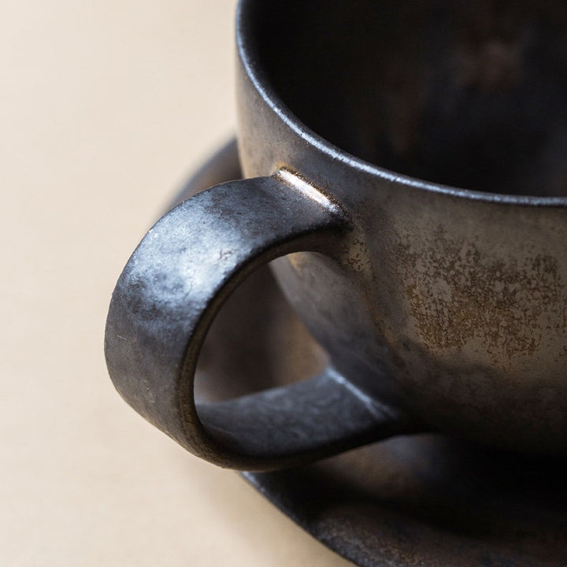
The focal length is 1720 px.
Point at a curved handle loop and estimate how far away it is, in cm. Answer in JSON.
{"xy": [190, 305], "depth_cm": 27.0}
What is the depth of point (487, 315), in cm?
27.6
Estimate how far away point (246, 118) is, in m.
0.30
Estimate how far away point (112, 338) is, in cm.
28.0
